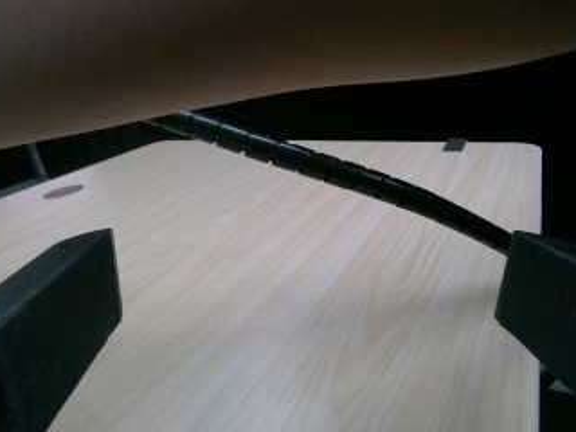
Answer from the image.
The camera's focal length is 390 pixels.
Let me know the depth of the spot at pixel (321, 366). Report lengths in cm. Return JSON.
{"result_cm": 18.1}
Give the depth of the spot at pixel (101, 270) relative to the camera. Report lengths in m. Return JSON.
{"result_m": 0.086}
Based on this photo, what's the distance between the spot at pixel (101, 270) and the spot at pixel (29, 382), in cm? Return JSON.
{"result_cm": 2.9}
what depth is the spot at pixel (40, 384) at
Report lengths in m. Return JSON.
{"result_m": 0.063}
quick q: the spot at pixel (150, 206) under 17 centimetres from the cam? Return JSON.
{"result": false}
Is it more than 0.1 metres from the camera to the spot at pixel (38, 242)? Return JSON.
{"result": true}
